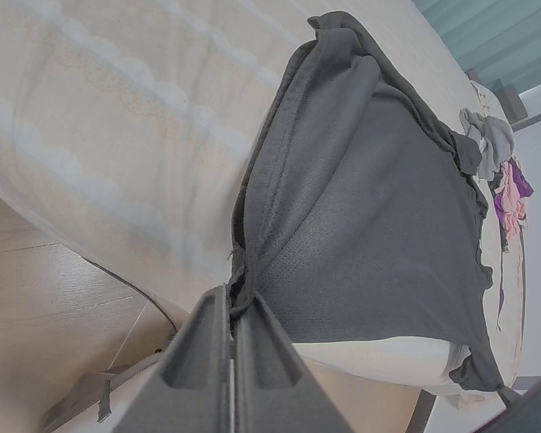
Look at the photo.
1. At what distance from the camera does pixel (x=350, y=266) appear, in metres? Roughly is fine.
Depth: 0.21 m.
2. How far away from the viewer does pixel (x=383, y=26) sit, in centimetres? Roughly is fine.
Looks like 40 cm.
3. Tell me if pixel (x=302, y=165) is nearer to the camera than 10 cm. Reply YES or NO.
NO
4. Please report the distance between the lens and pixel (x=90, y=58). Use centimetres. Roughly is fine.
About 11 cm from the camera.
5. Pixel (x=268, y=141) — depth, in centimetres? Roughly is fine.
Depth: 16 cm.
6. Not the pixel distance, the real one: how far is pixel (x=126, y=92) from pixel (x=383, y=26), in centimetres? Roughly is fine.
I get 53 cm.
